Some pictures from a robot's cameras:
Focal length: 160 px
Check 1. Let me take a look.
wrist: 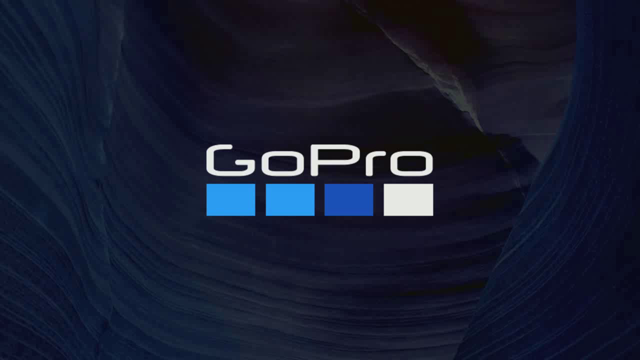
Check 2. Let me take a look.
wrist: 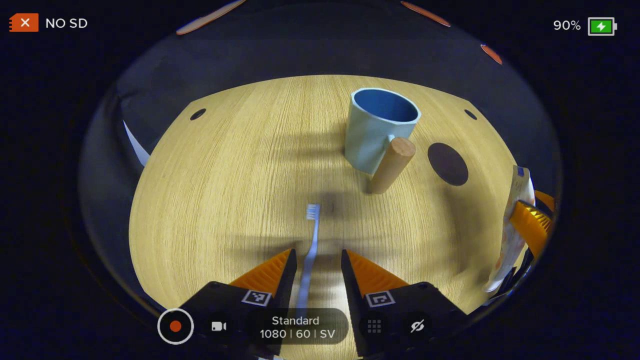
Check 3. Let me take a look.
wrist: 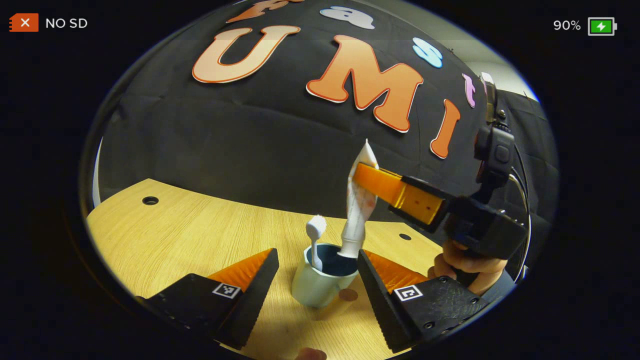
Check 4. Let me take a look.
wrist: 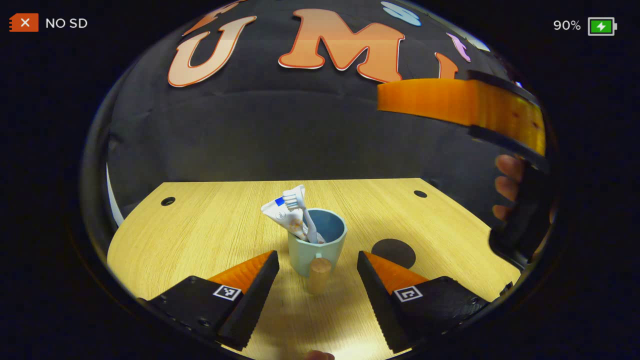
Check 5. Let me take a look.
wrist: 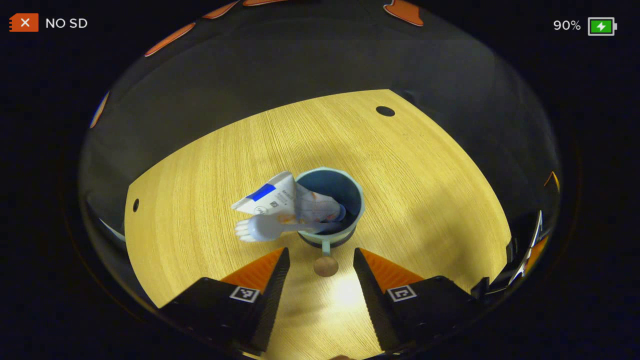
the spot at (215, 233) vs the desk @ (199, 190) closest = The spot at (215, 233)
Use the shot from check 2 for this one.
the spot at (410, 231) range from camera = 155 mm
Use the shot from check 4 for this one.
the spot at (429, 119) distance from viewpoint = 461 mm
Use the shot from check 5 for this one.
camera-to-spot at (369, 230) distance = 226 mm
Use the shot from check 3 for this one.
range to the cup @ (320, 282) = 169 mm
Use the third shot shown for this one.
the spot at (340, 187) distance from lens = 526 mm
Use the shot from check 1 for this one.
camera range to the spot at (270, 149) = 138 mm
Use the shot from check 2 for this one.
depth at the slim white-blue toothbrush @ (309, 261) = 144 mm
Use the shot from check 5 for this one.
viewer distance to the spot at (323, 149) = 310 mm
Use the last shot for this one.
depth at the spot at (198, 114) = 276 mm
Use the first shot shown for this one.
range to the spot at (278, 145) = 138 mm
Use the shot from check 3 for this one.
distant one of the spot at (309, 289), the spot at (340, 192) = The spot at (340, 192)
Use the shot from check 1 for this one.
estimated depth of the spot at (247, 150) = 137 mm
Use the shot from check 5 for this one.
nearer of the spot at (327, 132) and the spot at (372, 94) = The spot at (327, 132)
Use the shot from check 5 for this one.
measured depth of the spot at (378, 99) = 400 mm
